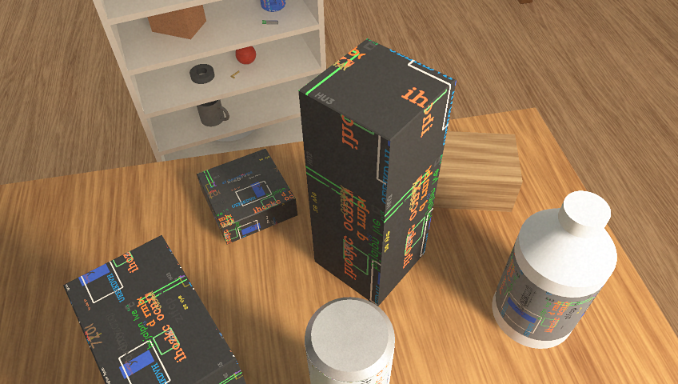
**Question:** how far the bottle at [555, 271] from the box at [247, 195]
[centimeters]
**Answer:** ~28.2 cm

**Question:** Which of the point at [573, 162] or the point at [522, 286] is the shorter distance from the camera?
**Answer:** the point at [522, 286]

**Question:** The box at [247, 195] vs the bottle at [555, 271]: is the first one nearer the camera? Reply YES or NO.
**Answer:** NO

**Question:** how much farther is the point at [500, 117] compared to the point at [615, 294]
[centimeters]
**Answer:** ~14.6 cm

**Question:** Please compare the point at [108, 11] and the point at [207, 317] and say which is nearer to the camera.
**Answer:** the point at [207, 317]

